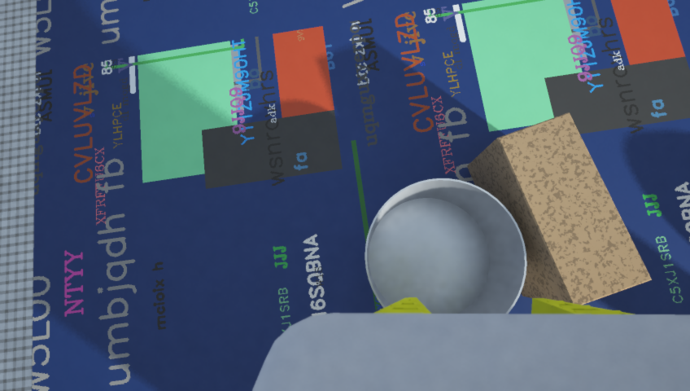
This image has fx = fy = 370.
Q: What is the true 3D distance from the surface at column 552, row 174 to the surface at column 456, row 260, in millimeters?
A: 99 millimetres
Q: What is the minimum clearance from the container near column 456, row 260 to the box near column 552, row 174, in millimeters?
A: 7 millimetres
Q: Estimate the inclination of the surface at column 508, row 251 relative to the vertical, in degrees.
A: 1 degree
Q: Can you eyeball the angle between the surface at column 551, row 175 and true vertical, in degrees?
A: 90 degrees
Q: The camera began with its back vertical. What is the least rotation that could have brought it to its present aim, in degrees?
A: 80 degrees
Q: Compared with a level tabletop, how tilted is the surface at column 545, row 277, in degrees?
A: 90 degrees
